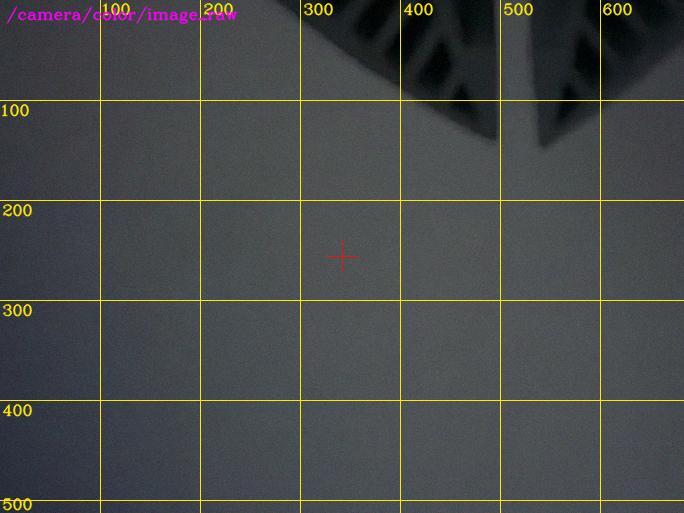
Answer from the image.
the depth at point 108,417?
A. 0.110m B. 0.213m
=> B
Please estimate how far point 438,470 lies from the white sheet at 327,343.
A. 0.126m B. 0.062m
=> B
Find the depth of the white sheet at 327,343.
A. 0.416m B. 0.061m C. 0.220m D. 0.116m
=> C
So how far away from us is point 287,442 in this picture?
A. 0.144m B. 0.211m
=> B
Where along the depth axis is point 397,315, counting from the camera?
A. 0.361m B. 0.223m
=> B
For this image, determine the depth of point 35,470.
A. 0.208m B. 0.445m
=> A
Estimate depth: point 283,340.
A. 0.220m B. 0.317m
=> A
